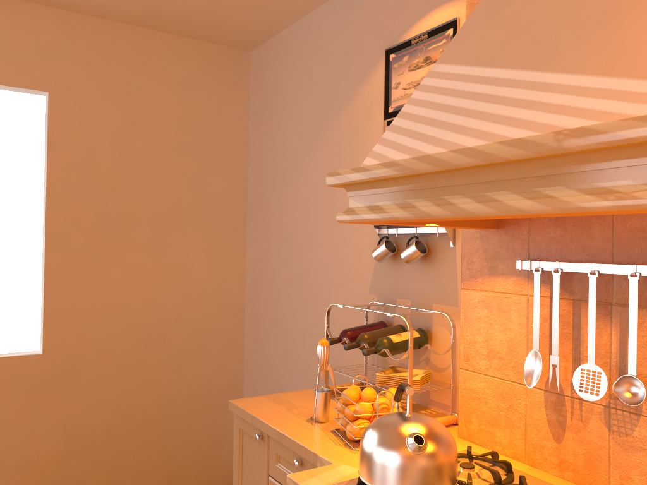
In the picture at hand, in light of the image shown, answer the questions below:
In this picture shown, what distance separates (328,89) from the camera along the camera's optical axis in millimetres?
2762

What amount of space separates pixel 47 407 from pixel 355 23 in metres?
2.47

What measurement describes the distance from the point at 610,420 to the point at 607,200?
785 millimetres

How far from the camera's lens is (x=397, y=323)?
2.29 m

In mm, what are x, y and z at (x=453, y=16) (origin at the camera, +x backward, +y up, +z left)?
(-2059, 830, -479)

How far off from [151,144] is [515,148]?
262 cm

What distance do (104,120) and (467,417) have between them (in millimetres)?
2423

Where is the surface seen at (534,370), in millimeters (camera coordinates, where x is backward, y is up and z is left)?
(-1514, -346, -569)

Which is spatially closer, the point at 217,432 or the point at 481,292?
the point at 481,292

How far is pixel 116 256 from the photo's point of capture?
310 cm

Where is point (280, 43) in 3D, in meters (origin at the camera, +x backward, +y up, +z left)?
(-3.20, 1.14, 0.25)

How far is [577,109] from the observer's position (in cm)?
96

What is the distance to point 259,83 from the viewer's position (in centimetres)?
341

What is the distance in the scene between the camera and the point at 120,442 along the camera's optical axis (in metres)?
3.12

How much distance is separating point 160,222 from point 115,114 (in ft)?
2.10

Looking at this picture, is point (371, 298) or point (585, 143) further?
point (371, 298)

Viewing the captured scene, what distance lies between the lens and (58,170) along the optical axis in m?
2.94

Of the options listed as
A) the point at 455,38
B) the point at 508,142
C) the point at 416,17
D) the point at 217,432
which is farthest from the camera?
the point at 217,432

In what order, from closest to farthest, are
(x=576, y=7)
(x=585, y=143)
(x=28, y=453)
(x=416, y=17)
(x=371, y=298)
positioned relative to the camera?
(x=585, y=143) → (x=576, y=7) → (x=416, y=17) → (x=371, y=298) → (x=28, y=453)

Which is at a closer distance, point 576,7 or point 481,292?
point 576,7

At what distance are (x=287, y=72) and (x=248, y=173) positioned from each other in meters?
0.70

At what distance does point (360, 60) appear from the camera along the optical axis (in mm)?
2544

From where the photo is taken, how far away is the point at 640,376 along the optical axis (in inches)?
52.1
